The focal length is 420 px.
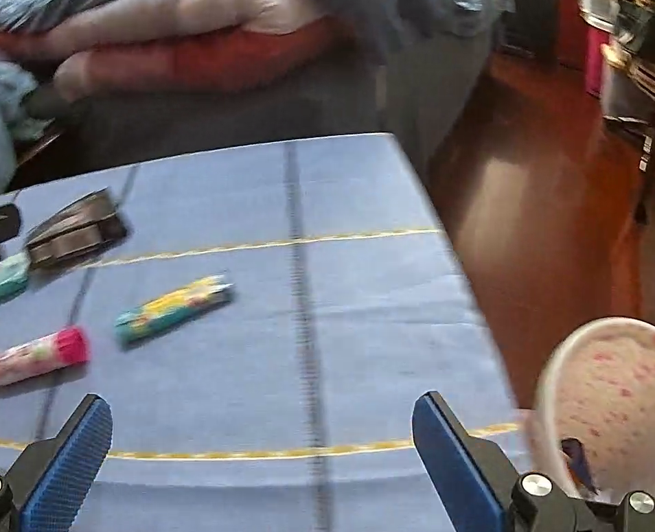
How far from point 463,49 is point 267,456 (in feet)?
3.960

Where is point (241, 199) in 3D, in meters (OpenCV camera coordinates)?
(-0.072, -0.057, 0.347)

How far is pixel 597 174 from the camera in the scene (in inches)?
50.55

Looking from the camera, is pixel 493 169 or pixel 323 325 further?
pixel 493 169

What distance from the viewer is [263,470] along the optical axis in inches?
7.31

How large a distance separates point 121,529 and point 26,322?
184 mm

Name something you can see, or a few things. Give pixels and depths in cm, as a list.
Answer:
- bed (233, 16): 42.5 cm
- black box (78, 230): 29.4 cm
- blue-clothed table (335, 306): 25.9 cm

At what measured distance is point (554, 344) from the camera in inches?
32.23

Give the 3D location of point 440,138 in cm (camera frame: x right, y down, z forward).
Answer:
(30.8, -33.7, 106.0)

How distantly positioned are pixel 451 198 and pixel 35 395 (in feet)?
3.727

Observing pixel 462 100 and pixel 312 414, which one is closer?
pixel 312 414

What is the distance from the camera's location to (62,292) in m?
0.277

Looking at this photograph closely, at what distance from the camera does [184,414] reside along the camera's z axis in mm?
208

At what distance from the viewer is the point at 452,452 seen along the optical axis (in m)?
0.089

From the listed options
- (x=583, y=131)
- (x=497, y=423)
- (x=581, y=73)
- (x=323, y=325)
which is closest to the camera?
(x=497, y=423)

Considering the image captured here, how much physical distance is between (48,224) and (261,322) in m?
0.211

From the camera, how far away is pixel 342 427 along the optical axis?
0.664ft

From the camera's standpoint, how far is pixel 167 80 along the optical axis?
1.717 ft
